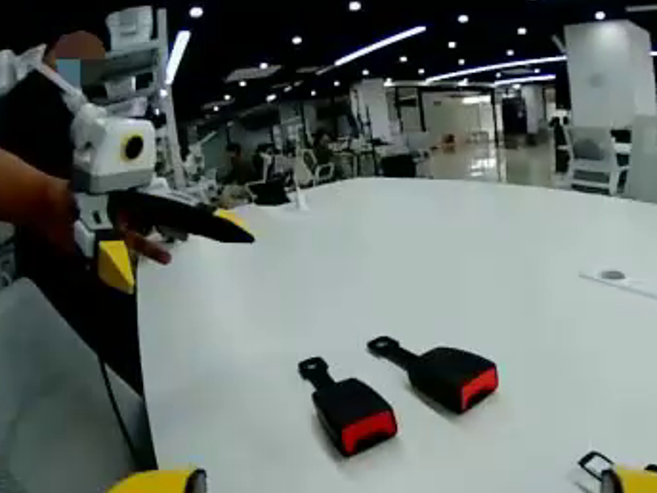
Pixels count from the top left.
[request] How far into the scene is the point at (254, 88), counting from the camera? I need it in centimeters. No need to be exact.
[reply] 590 cm
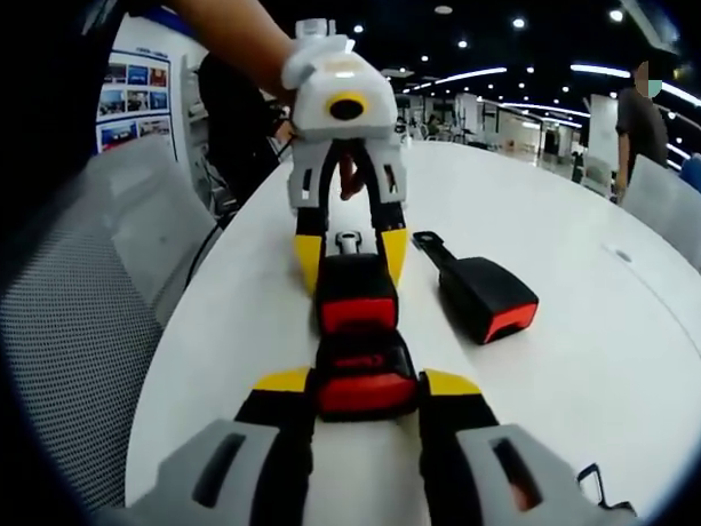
[request] How far into the scene is the point at (403, 373), counting from the camera? I need it in centimeters. No need to be exact.
[reply] 10 cm
